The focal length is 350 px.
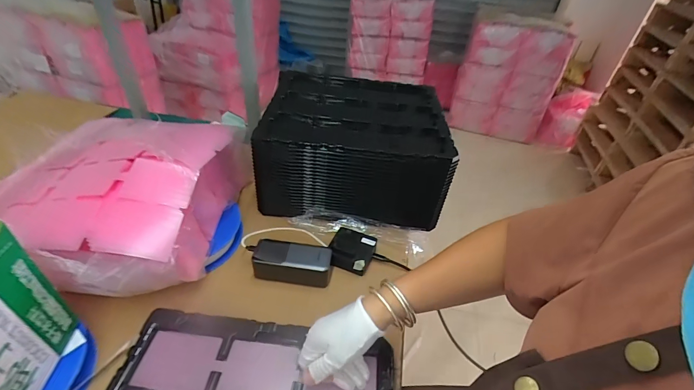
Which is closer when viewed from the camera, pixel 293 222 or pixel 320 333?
pixel 320 333

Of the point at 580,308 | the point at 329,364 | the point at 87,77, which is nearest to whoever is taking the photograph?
the point at 580,308

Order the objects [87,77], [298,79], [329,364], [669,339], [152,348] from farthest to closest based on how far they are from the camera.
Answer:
[87,77]
[298,79]
[152,348]
[329,364]
[669,339]

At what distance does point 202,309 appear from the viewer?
0.573m

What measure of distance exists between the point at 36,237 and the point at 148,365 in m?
0.209

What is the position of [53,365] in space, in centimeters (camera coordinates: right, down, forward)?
(-36.4, 21.1, 42.8)

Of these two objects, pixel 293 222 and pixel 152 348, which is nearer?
pixel 152 348

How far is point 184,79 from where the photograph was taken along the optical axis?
2.176m

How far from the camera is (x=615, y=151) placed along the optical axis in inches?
85.46

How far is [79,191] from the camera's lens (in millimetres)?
477

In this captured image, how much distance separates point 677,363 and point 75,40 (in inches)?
77.67

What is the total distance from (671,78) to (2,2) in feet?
10.878

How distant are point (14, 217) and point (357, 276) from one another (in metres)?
0.505

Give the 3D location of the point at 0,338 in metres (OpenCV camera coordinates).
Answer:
(-0.361, 0.150, 0.359)

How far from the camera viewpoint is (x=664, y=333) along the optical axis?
0.649 feet

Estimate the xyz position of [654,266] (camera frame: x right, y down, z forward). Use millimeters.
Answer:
(192, 45, 216)

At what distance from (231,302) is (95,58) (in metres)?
1.375

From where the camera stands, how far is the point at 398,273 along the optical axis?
2.076ft

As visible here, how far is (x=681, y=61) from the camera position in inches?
72.72

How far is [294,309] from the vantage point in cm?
61.9

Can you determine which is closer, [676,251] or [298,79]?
[676,251]

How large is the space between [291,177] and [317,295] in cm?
22.5

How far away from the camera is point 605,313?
22.7 centimetres
